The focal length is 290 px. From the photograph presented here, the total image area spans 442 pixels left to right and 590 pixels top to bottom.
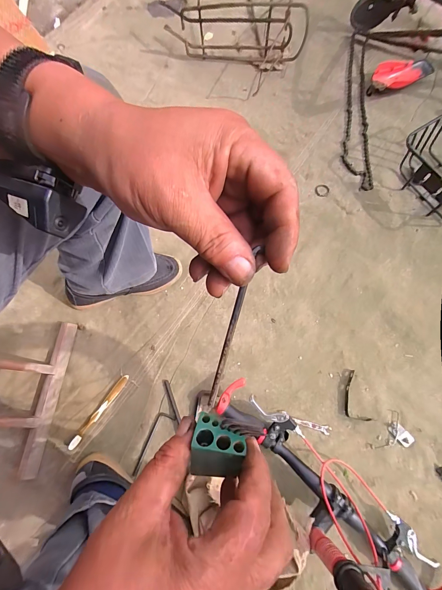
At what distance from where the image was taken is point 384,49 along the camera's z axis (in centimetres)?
78.8

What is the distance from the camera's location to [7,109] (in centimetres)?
17.2

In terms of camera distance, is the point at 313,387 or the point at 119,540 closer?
the point at 119,540

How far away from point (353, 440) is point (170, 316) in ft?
1.60

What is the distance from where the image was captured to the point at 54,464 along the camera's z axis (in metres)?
0.59

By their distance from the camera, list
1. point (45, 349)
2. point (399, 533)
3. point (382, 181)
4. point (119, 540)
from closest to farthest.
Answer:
point (119, 540), point (399, 533), point (45, 349), point (382, 181)

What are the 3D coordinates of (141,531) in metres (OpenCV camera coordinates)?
(-0.043, 0.128, 0.153)

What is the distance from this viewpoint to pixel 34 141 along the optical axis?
177 mm

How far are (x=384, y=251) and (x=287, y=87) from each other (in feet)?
1.76

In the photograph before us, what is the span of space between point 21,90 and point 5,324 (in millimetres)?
658

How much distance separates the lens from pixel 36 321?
67.0 centimetres

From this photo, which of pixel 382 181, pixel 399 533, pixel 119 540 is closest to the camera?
pixel 119 540

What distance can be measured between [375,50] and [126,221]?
0.88 metres

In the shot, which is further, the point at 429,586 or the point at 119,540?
the point at 429,586

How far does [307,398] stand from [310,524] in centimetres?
22.3

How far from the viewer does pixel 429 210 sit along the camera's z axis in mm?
743

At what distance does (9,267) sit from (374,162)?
847 mm

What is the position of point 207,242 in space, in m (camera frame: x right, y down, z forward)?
(-0.007, -0.028, 0.153)

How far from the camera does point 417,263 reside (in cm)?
71.1

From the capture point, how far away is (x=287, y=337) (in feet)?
2.23

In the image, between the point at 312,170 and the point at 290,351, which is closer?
the point at 290,351

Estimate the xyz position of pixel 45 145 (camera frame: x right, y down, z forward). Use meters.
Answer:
(-0.109, -0.093, 0.177)

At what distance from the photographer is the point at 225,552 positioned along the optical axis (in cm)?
13.9
